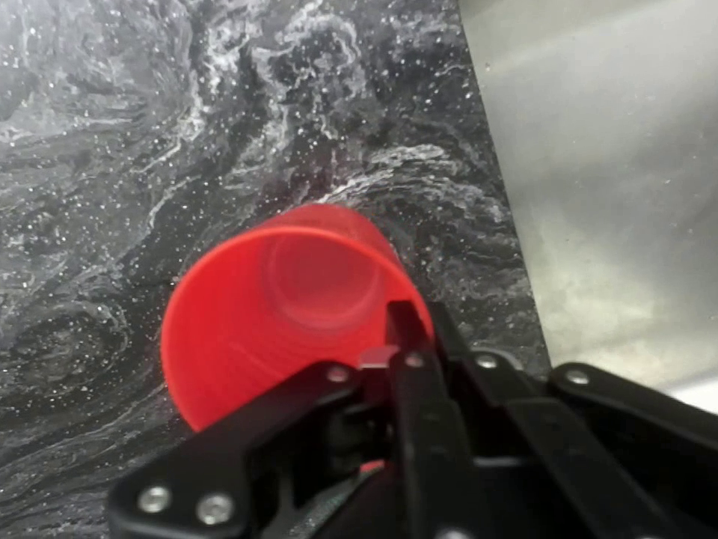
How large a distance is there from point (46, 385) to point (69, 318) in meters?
0.044

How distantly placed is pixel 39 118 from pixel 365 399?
0.213m

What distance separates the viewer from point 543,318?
1.464 feet

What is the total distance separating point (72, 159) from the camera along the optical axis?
0.249 m

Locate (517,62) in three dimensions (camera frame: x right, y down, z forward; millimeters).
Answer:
(104, -137, 373)

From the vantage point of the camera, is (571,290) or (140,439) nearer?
(140,439)

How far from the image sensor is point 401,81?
243 mm

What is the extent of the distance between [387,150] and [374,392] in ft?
0.500

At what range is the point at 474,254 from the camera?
26.9 centimetres

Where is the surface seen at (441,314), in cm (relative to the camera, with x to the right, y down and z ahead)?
(2.4, 1.3, 16.0)

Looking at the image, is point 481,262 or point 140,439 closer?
point 481,262

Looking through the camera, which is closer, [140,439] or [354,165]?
[354,165]

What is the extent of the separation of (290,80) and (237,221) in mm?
70

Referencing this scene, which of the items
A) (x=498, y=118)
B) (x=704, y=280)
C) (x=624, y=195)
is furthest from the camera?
(x=704, y=280)

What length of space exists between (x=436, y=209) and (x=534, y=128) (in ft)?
0.553

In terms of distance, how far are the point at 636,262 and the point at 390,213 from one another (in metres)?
0.259

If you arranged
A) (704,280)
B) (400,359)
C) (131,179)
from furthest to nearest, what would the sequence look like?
(704,280) > (131,179) > (400,359)

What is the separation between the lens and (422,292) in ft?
0.899

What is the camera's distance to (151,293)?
27.3 centimetres

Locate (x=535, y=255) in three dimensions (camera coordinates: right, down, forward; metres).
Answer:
(0.132, -0.010, 0.425)

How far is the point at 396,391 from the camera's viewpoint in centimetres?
11.3

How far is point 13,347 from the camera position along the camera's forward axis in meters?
0.280

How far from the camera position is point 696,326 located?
45.2 centimetres
